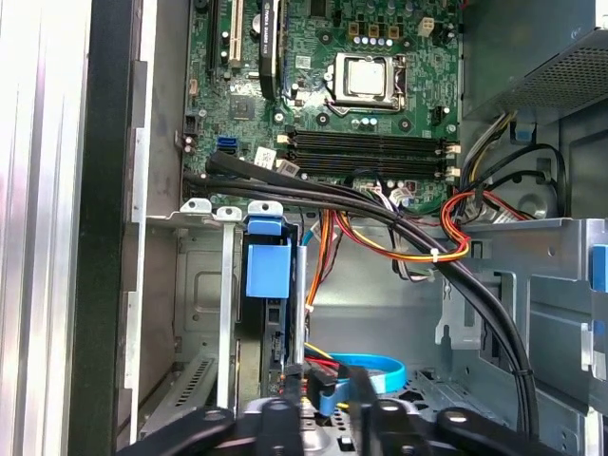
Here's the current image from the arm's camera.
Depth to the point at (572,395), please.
20 cm
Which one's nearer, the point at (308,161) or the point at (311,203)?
The point at (311,203)
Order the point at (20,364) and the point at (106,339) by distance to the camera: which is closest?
The point at (106,339)
